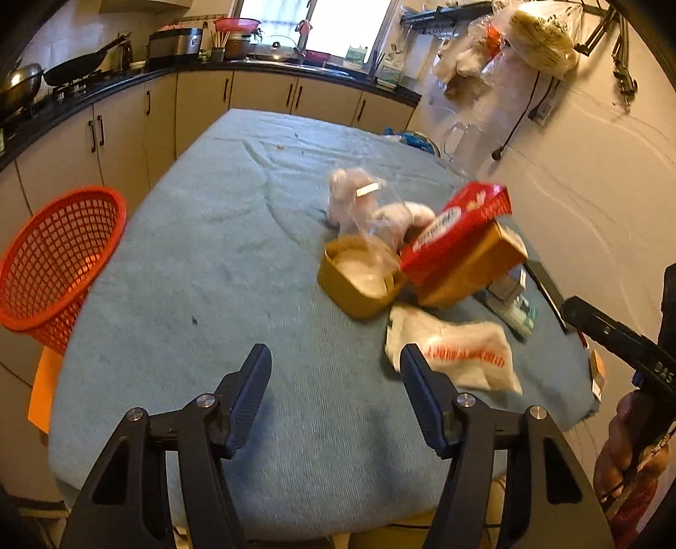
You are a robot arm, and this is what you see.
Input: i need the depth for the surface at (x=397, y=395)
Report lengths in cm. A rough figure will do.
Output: 17 cm
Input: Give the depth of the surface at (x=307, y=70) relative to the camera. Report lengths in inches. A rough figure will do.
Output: 42 in
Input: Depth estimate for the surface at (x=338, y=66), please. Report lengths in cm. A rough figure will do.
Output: 140 cm
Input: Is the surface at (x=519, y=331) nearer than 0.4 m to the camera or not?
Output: yep
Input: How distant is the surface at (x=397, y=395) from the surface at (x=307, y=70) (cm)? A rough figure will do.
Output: 155 cm
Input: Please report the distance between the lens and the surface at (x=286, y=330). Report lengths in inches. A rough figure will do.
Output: 7 in
